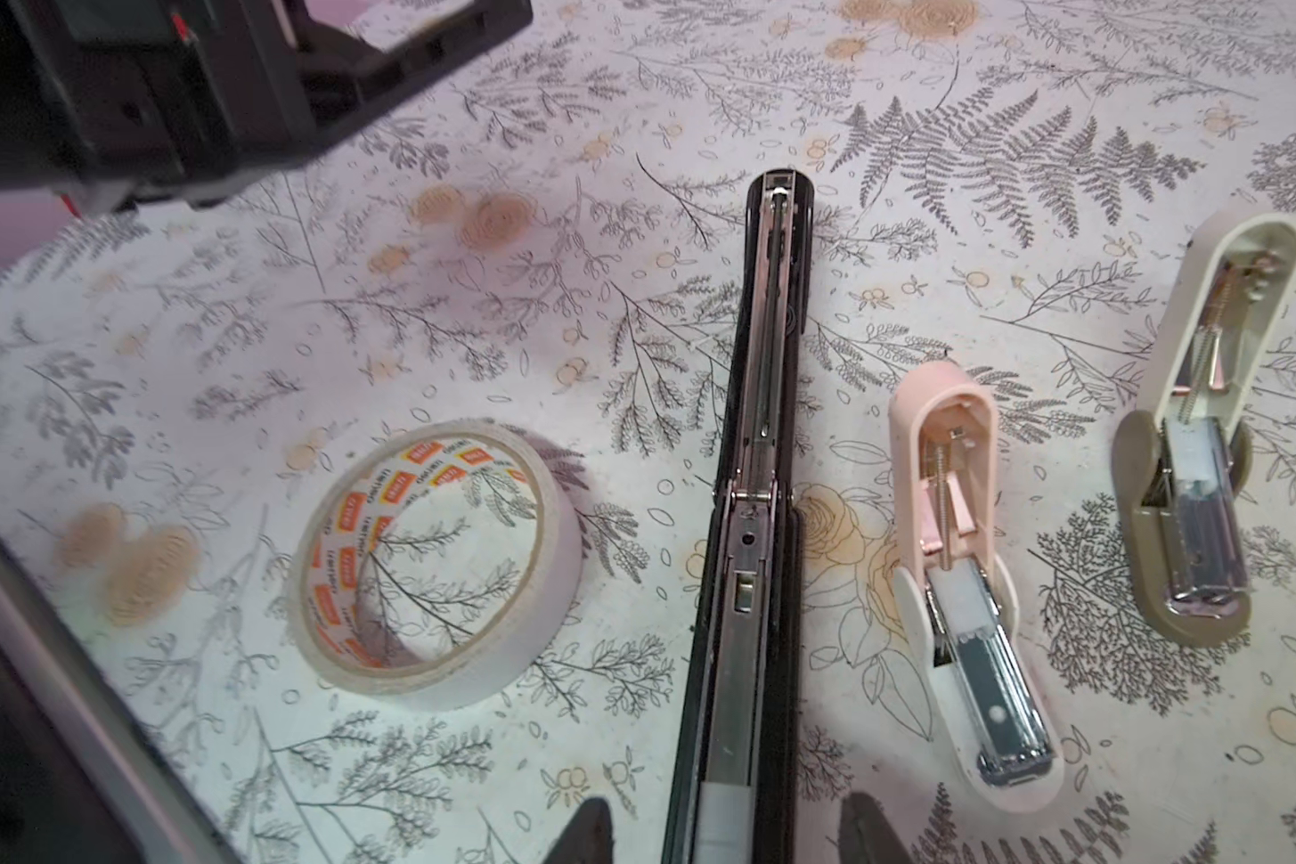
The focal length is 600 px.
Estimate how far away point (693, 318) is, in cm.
25.7
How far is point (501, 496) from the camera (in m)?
0.228
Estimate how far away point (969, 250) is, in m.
0.255
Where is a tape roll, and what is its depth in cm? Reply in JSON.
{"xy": [419, 613], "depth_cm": 21.2}
